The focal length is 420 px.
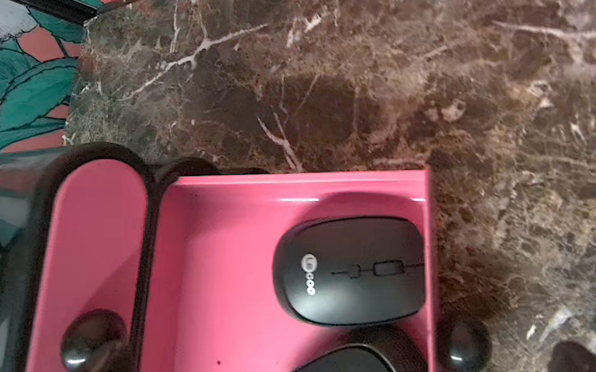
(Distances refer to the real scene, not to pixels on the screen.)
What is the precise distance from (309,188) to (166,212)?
9.7 centimetres

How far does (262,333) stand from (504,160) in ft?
0.61

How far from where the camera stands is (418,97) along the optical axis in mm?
288

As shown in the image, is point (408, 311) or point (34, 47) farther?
point (34, 47)

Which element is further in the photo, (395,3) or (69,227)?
(395,3)

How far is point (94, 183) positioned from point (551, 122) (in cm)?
26.2

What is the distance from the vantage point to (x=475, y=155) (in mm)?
259

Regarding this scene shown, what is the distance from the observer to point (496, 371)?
9.71 inches

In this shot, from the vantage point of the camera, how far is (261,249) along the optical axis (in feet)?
0.97

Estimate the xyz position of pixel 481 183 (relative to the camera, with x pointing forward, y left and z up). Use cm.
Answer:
(25.6, -11.7, 0.2)

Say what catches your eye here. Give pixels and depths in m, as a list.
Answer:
- knob (461, 345): 0.218 m

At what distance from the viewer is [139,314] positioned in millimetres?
267

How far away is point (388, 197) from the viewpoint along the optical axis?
9.95 inches

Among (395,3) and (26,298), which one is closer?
(26,298)

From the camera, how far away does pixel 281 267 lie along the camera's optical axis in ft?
0.85

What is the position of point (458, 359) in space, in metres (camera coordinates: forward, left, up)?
(0.218, -0.082, -0.081)

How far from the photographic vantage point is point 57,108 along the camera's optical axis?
2.410 feet

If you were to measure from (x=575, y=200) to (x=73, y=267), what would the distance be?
0.889 feet
